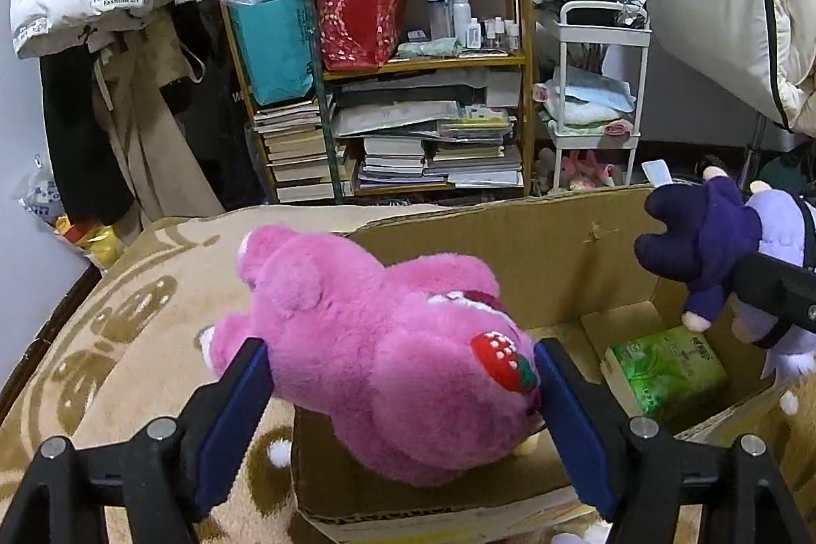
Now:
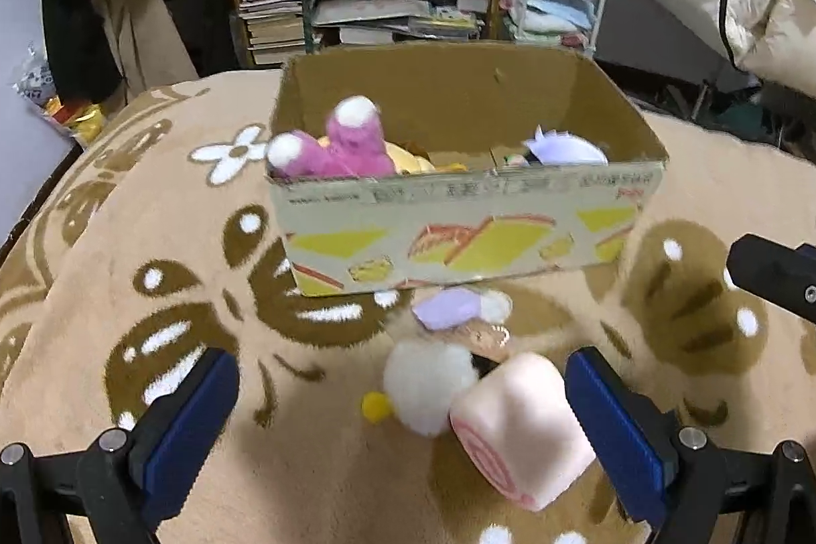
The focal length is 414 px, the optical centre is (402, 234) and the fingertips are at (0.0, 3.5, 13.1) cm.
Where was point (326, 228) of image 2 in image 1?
[399, 536]
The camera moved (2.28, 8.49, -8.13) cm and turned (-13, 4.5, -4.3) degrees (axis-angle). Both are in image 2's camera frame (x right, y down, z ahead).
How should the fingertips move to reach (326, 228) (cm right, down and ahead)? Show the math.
Match in image 1: (399, 536)
Lens distortion: too large to triangulate
Estimated depth ≈ 22.6 cm
Right of the camera = (x − centre x) × depth ÷ focal length = (326 − 402) × 22.6 ÷ 414 = -4.1 cm
Down from the camera = (y − centre y) × depth ÷ focal length = (228 − 234) × 22.6 ÷ 414 = -0.3 cm
Offset = (right, down, depth) − fingertips = (-4.1, -0.3, 22.6) − (0.0, 3.5, 13.1) = (-4.1, -3.8, 9.5) cm
Between the fingers? no
